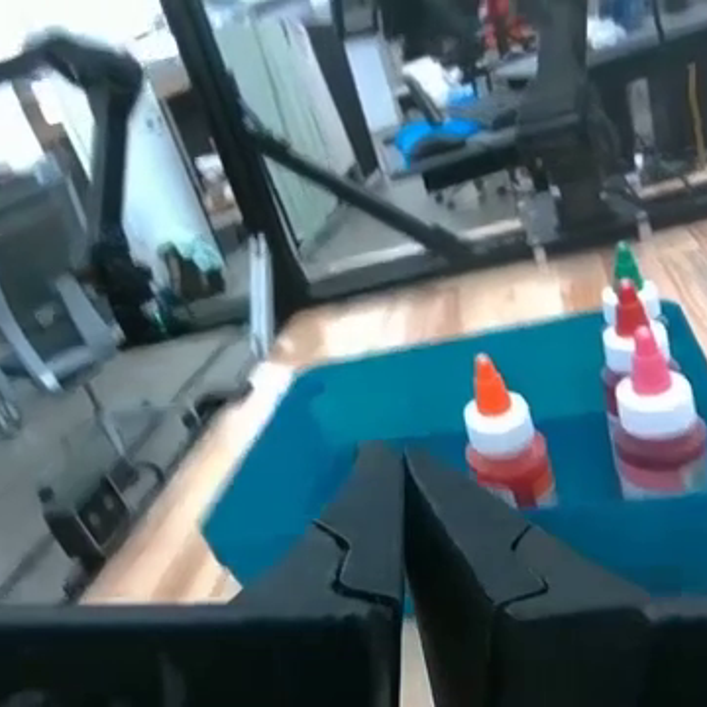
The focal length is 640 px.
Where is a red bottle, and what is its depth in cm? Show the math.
Pixel: (660, 438)
Edges: (656, 343), (663, 495)
Size in the image = √((663 - 656)² + (495 - 343)²) = 152 px
Actual size ≈ 6.1 cm
Distance = focal length × actual size / size in the image = 640 × 6.1 / 152 = 25.7 cm
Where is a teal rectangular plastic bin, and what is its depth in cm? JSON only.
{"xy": [389, 395], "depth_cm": 45.7}
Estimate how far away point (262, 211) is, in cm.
78.0
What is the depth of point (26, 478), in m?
2.769
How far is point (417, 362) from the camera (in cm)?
44.2
